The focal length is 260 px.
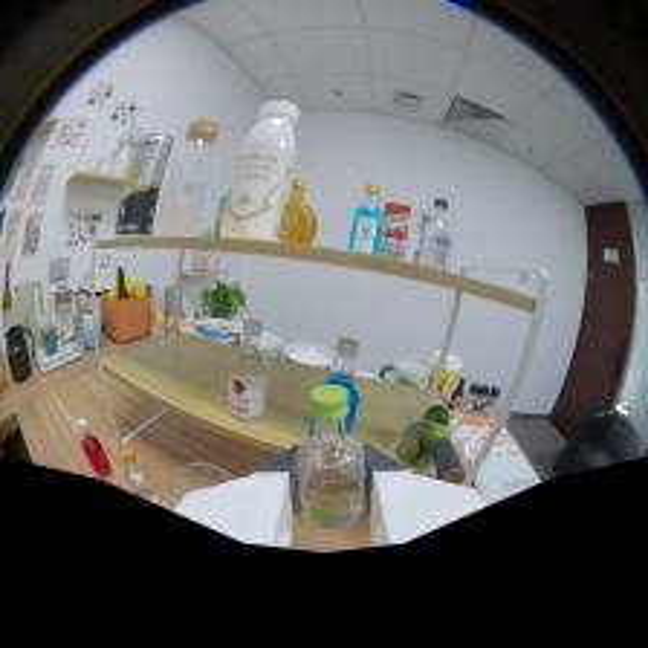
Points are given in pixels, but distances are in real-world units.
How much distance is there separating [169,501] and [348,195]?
209.6cm

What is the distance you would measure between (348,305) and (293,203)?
1.74m

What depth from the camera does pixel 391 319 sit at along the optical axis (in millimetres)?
1976

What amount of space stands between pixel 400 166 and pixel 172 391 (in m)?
2.17

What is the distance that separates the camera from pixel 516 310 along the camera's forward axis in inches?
69.00

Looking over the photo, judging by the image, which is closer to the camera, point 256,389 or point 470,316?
point 256,389

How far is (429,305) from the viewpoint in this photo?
6.222 ft

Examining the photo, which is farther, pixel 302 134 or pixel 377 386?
pixel 302 134

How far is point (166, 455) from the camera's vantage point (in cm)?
30.8

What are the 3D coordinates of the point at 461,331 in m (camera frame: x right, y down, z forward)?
(1.142, 0.046, 1.889)

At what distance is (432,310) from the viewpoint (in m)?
1.90

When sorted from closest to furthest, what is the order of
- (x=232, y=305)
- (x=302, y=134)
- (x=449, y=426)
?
(x=449, y=426)
(x=232, y=305)
(x=302, y=134)

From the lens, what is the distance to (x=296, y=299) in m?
2.08

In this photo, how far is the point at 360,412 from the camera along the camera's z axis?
0.28 m

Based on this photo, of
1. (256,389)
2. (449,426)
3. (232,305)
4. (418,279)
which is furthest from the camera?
(232,305)

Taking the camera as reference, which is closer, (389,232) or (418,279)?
(418,279)

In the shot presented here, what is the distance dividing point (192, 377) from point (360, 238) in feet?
0.86

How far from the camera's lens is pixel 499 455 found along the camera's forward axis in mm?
406

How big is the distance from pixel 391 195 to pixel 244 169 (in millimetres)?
1939

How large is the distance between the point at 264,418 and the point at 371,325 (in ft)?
6.00

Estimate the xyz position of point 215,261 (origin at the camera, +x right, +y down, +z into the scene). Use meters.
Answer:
(-0.729, -0.430, 1.553)

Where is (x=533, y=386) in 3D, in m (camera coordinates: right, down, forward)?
(2.142, 0.619, 1.843)

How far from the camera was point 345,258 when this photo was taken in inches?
6.29
